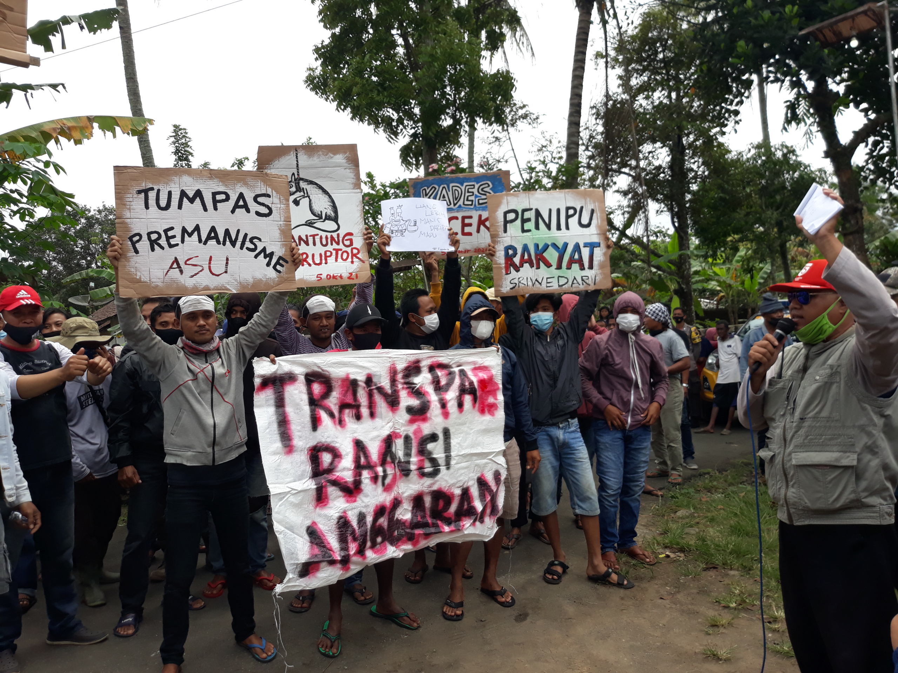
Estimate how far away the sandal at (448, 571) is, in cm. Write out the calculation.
Endpoints: (433, 565), (473, 576)
Physical size: about 24.8 cm
Size in pixels = sqrt((473 - 433)^2 + (576 - 565)^2) = 41 px
Focal length: about 700 px
Depth = focal length * physical size / size in pixels = 700 * 24.8 / 41 = 423.4 cm
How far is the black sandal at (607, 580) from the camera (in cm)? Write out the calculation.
Endpoints: (587, 574), (634, 586)
Physical size: about 27.4 cm
Size in pixels = sqrt((634 - 587)^2 + (586 - 574)^2) = 49 px
Depth = focal length * physical size / size in pixels = 700 * 27.4 / 49 = 391.4 cm
